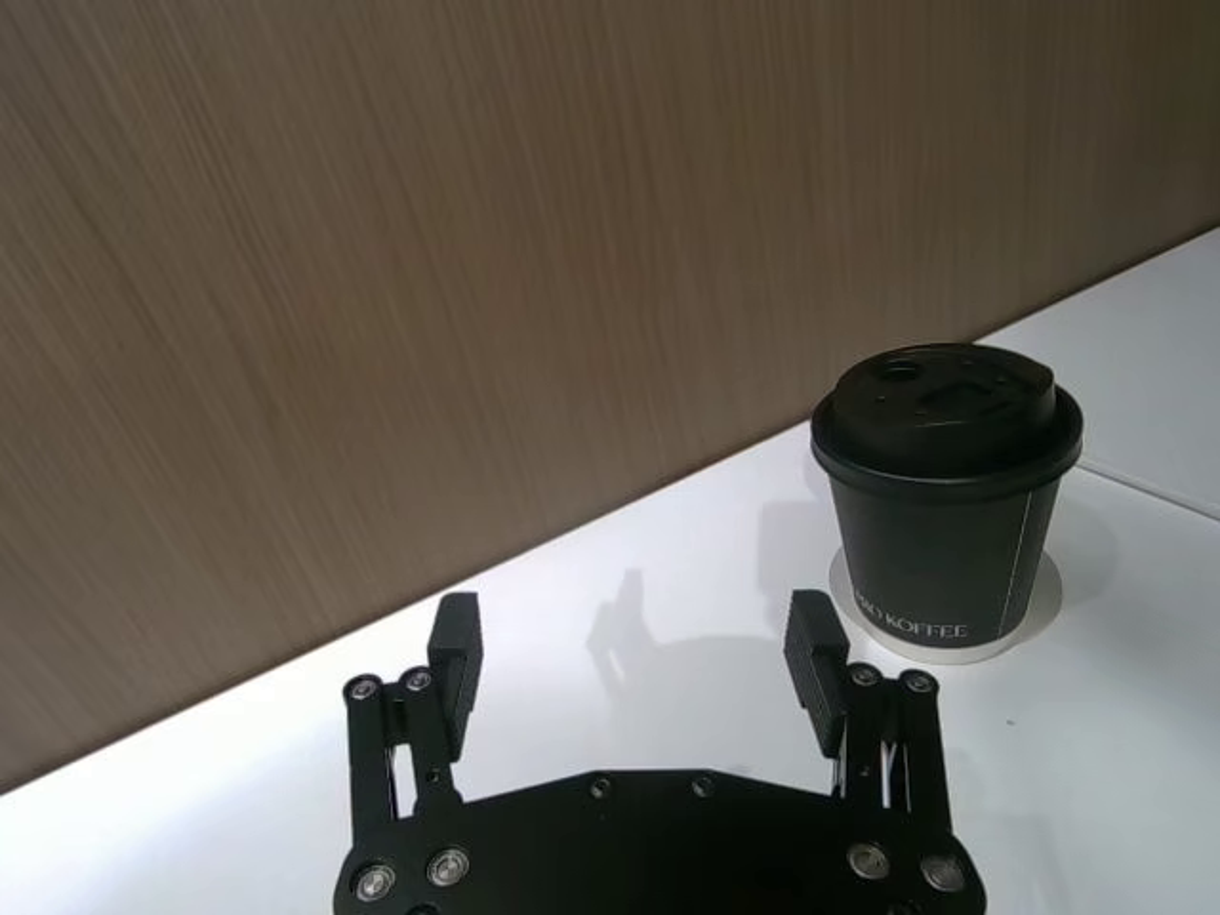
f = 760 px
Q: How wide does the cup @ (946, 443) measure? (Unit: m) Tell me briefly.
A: The cup @ (946, 443) is approximately 0.080 m in width.
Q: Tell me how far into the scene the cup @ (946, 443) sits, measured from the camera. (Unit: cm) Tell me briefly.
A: The cup @ (946, 443) is at a depth of 22.5 cm.
